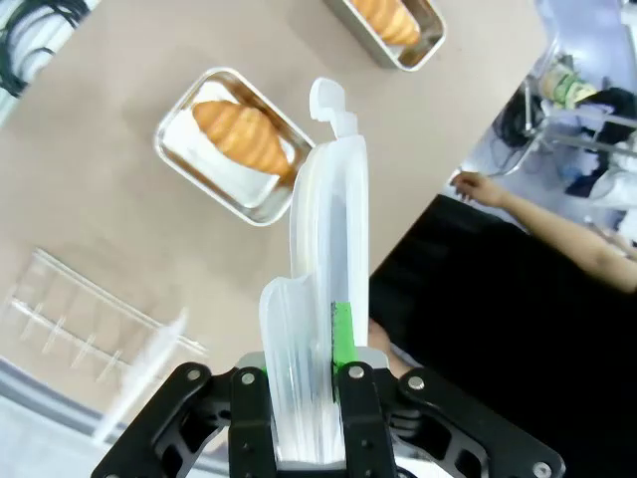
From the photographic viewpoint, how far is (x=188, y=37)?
0.374m

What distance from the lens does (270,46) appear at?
0.422m

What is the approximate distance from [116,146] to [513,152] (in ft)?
7.321

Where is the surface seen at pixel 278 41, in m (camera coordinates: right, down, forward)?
(-0.054, -0.270, 0.424)

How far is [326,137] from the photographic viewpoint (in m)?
0.505

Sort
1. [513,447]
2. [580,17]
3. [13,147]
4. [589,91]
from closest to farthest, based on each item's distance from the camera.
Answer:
[513,447] → [13,147] → [589,91] → [580,17]

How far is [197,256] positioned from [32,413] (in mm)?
1520

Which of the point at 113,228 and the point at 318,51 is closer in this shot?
the point at 113,228

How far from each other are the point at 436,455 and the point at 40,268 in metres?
0.494

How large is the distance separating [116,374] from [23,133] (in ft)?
1.215

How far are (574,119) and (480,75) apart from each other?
8.479ft

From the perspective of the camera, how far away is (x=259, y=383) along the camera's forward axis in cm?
10.1

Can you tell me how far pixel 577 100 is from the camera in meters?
1.780

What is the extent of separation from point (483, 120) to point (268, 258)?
48.6 centimetres

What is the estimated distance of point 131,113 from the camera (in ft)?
1.239

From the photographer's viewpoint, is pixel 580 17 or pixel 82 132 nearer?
pixel 82 132

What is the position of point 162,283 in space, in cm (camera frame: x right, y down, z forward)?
(-21.5, 5.1, 46.7)

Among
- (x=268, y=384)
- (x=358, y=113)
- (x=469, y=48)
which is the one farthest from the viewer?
(x=469, y=48)

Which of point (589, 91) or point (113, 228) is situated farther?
point (589, 91)

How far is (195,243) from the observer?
47.2cm

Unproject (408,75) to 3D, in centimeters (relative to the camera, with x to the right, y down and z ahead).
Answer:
(14.4, -27.4, 52.5)

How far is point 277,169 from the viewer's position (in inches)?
18.24

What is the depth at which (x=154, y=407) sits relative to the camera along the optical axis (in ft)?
0.292
